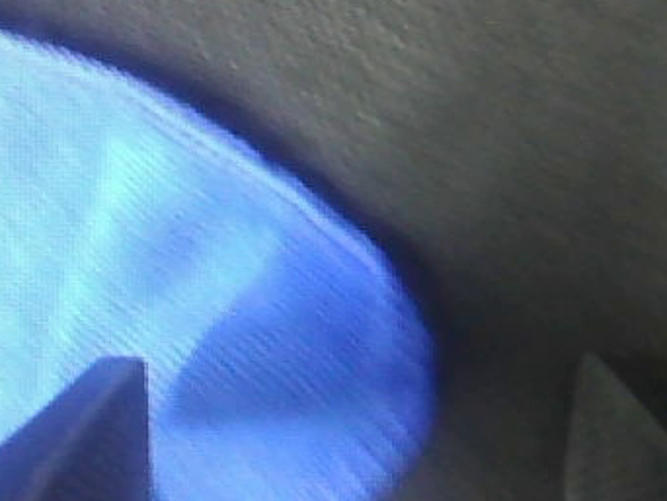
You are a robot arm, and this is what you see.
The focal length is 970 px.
With respect to the fingers, the grey cloth seen at x=615, y=20 is located on the right.
The distance from the camera to the grey cloth seen at x=615, y=20 is 0.112 meters.
